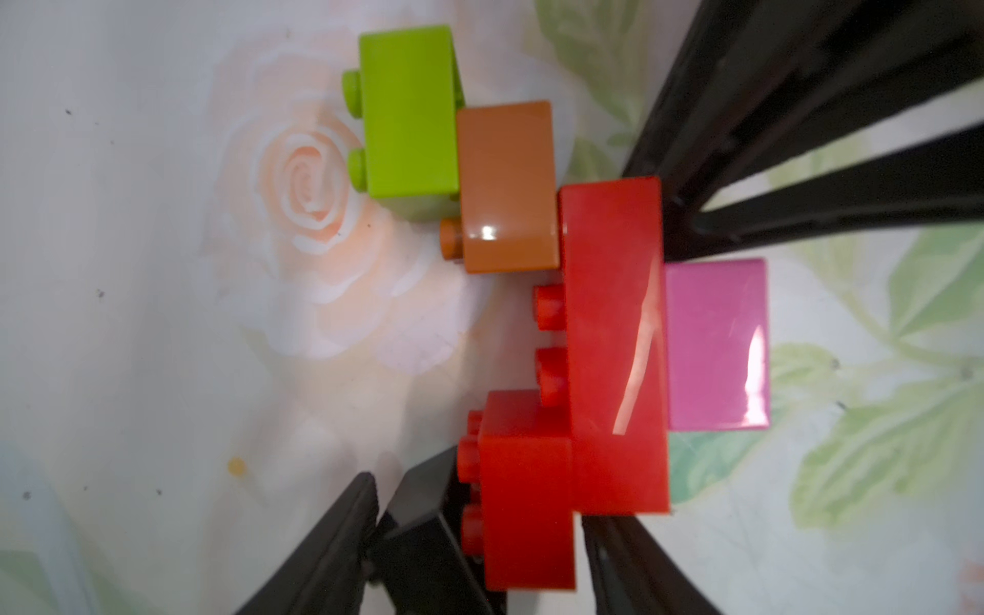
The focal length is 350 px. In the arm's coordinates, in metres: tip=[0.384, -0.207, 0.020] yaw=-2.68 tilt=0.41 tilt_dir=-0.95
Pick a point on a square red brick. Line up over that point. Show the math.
Square red brick: pixel (525, 490)
Spot straight below the gripper: (481, 492)
Offset right in the image ≈ 0.011 m
Offset up in the image ≈ 0.015 m
Image right, in the arm's axes = (cos(yaw), sin(yaw)) = (cos(-2.68), sin(-2.68)) = (-0.895, -0.445)
Image up, in the arm's axes = (-sin(yaw), cos(yaw)) = (0.445, -0.895)
Move = offset right * image right + offset up * image up = 0.011 * (-0.895, -0.445) + 0.015 * (0.445, -0.895) = (-0.003, -0.018) m
Target = tip + move = (0.384, -0.207) + (-0.003, -0.018) = (0.381, -0.225) m
Length of the move = sqrt((-0.003)^2 + (-0.018)^2) = 0.018 m
Lined up before moving (within 0.02 m)? 0.018 < 0.02, so yes
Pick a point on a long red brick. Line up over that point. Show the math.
Long red brick: pixel (616, 345)
Spot straight below the gripper: (481, 492)
Offset right in the image ≈ 0.030 m
Offset up in the image ≈ 0.043 m
Image right, in the arm's axes = (cos(yaw), sin(yaw)) = (cos(-2.68), sin(-2.68)) = (-0.895, -0.445)
Image up, in the arm's axes = (-sin(yaw), cos(yaw)) = (0.445, -0.895)
Move = offset right * image right + offset up * image up = 0.030 * (-0.895, -0.445) + 0.043 * (0.445, -0.895) = (-0.008, -0.052) m
Target = tip + move = (0.384, -0.207) + (-0.008, -0.052) = (0.376, -0.259) m
Length of the move = sqrt((-0.008)^2 + (-0.052)^2) = 0.053 m
Lined up before moving (within 0.02 m)? 0.053 >= 0.02, so no
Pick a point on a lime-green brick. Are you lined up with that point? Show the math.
Lime-green brick: pixel (407, 116)
Spot straight below the gripper: (481, 492)
Offset right in the image ≈ -0.015 m
Offset up in the image ≈ 0.090 m
Image right, in the arm's axes = (cos(yaw), sin(yaw)) = (cos(-2.68), sin(-2.68)) = (-0.895, -0.445)
Image up, in the arm's axes = (-sin(yaw), cos(yaw)) = (0.445, -0.895)
Move = offset right * image right + offset up * image up = -0.015 * (-0.895, -0.445) + 0.090 * (0.445, -0.895) = (0.053, -0.074) m
Target = tip + move = (0.384, -0.207) + (0.053, -0.074) = (0.437, -0.281) m
Length of the move = sqrt(0.053^2 + (-0.074)^2) = 0.091 m
Lined up (within 0.02 m)? 0.091 >= 0.02, so no
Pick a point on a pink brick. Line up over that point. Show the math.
Pink brick: pixel (717, 343)
Spot straight below the gripper: (481, 492)
Offset right in the image ≈ 0.050 m
Offset up in the image ≈ 0.043 m
Image right, in the arm's axes = (cos(yaw), sin(yaw)) = (cos(-2.68), sin(-2.68)) = (-0.895, -0.445)
Image up, in the arm's axes = (-sin(yaw), cos(yaw)) = (0.445, -0.895)
Move = offset right * image right + offset up * image up = 0.050 * (-0.895, -0.445) + 0.043 * (0.445, -0.895) = (-0.026, -0.061) m
Target = tip + move = (0.384, -0.207) + (-0.026, -0.061) = (0.358, -0.268) m
Length of the move = sqrt((-0.026)^2 + (-0.061)^2) = 0.066 m
Lined up before moving (within 0.02 m)? 0.066 >= 0.02, so no
